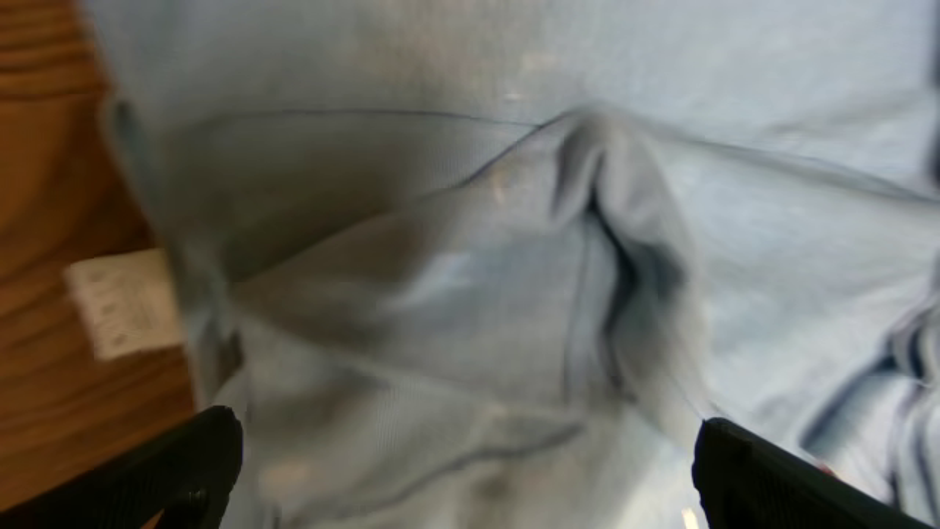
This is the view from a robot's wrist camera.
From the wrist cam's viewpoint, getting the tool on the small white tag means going up.
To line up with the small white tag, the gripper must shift left.
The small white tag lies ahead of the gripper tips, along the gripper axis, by 0.04 m.
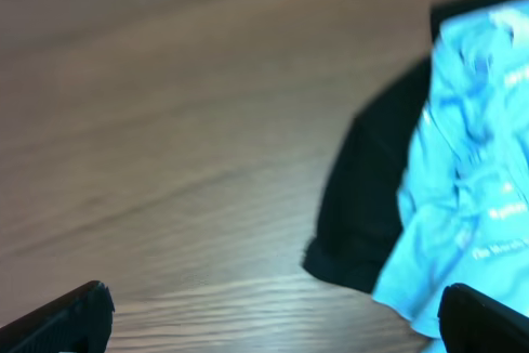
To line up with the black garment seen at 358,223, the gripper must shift right.
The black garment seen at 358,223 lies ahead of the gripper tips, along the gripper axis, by 0.22 m.
